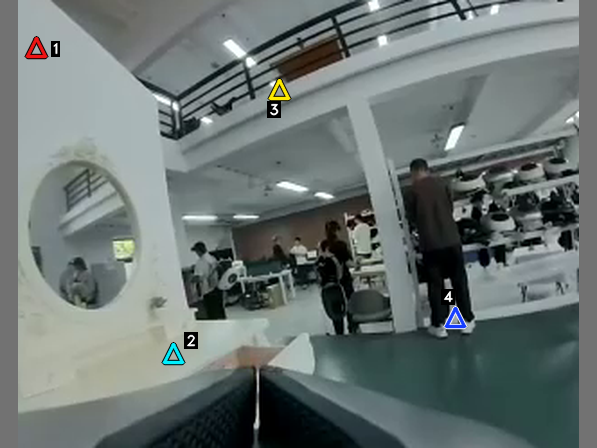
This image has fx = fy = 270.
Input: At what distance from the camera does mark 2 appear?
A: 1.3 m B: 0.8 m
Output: B
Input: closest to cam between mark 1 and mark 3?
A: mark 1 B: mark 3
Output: A
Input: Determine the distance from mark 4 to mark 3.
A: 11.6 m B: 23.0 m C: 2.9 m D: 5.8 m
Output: C
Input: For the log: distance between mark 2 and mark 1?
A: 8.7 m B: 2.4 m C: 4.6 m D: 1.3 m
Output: D
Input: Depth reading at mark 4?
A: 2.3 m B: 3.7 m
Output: A
